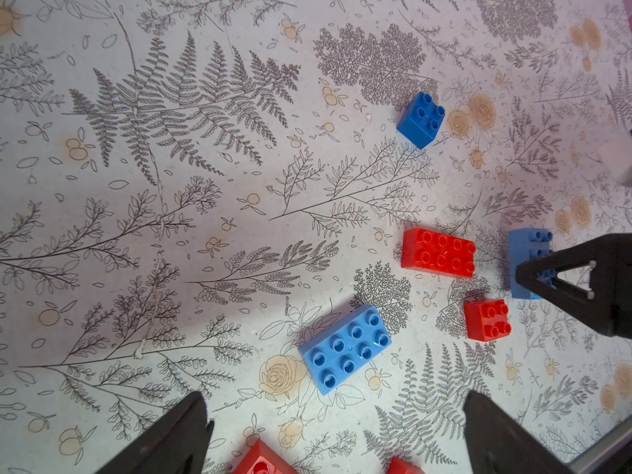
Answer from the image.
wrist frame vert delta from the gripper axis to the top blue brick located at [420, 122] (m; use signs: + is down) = -0.074
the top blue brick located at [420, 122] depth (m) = 0.242
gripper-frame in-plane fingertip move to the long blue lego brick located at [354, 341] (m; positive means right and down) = (+0.011, +0.058)
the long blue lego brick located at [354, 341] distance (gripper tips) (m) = 0.104
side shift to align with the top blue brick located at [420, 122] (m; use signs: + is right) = +0.073
